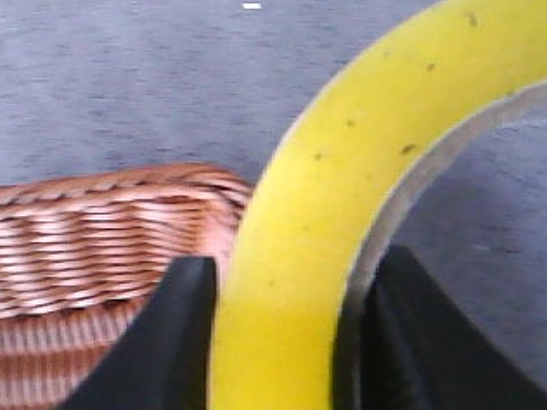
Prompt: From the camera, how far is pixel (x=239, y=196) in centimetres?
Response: Approx. 34.8 centimetres

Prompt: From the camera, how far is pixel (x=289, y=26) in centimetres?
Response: Approx. 46.4 centimetres

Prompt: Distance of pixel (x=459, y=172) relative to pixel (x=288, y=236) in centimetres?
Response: Approx. 33.2 centimetres

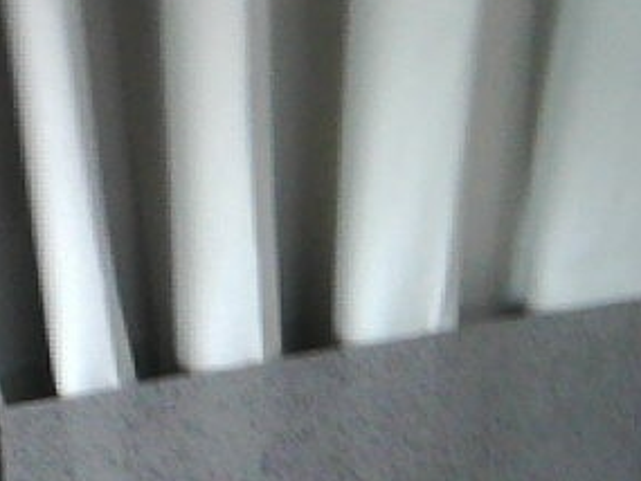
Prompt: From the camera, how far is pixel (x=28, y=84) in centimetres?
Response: Approx. 57.7 centimetres

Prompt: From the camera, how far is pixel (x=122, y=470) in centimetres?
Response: Approx. 65.7 centimetres

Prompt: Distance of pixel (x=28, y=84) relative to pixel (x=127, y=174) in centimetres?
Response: Approx. 9.5 centimetres

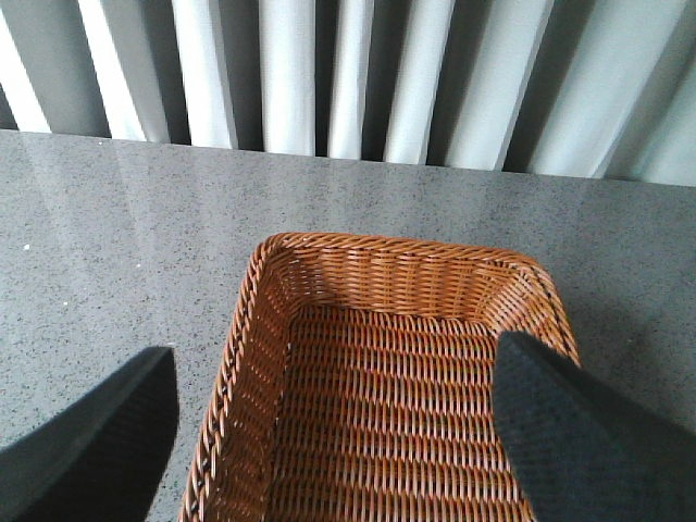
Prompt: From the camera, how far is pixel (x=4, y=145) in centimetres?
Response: Approx. 62.2 centimetres

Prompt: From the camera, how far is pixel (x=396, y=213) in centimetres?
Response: Approx. 58.5 centimetres

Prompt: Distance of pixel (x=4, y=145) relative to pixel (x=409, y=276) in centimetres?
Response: Approx. 50.0 centimetres

